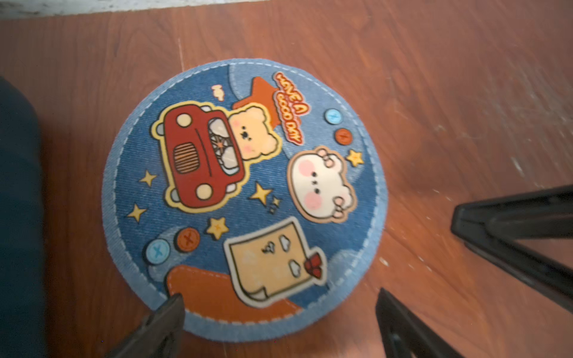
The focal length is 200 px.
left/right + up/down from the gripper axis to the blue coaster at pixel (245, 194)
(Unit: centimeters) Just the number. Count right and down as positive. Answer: (-2.4, -2.2)
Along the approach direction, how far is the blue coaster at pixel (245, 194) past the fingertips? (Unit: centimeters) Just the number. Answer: 5.2
